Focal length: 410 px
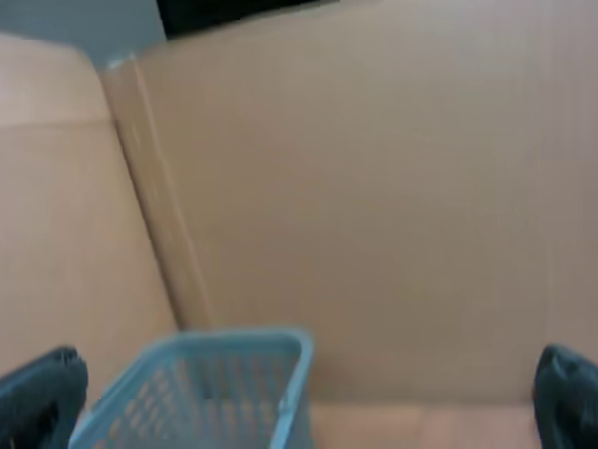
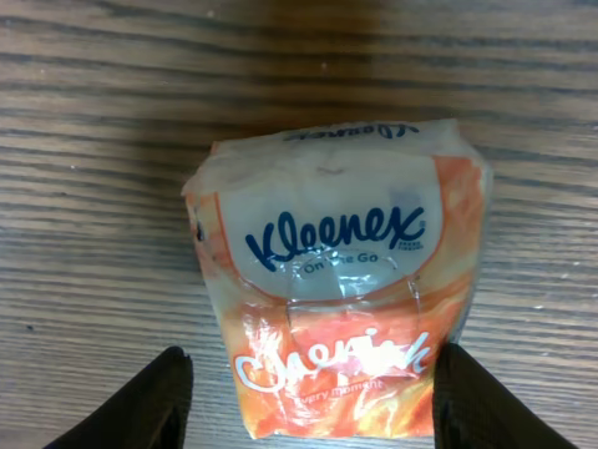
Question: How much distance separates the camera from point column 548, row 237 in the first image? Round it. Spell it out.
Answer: Sixty-four centimetres.

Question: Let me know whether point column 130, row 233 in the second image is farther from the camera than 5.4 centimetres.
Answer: Yes.

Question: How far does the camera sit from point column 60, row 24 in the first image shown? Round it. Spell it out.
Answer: One hundred thirteen centimetres.

